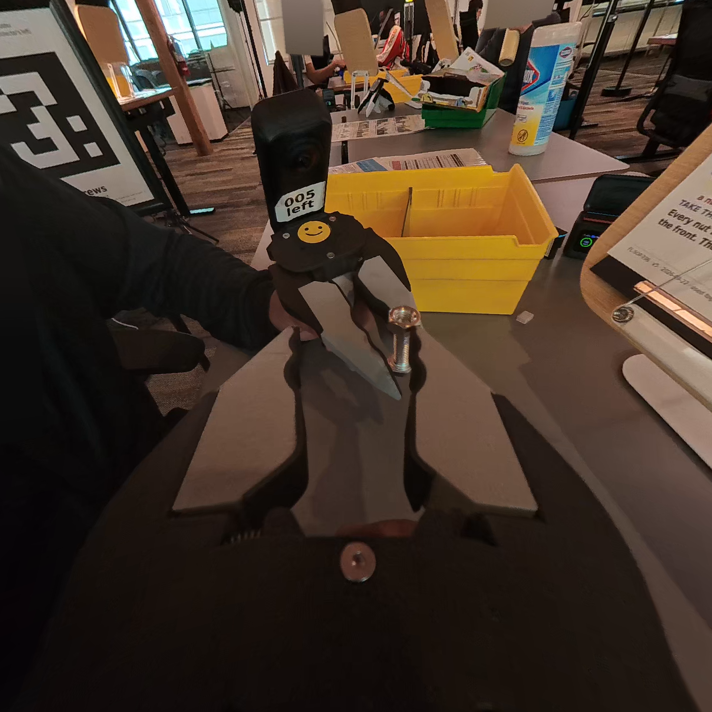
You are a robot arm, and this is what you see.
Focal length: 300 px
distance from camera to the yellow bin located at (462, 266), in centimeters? around 31.0 cm
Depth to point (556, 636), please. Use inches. around 1.7 in
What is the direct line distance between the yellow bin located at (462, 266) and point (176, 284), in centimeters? around 34.0 cm
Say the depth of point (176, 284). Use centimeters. around 37.2 cm
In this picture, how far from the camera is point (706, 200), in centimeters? around 19.3 cm
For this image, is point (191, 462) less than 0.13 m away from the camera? yes
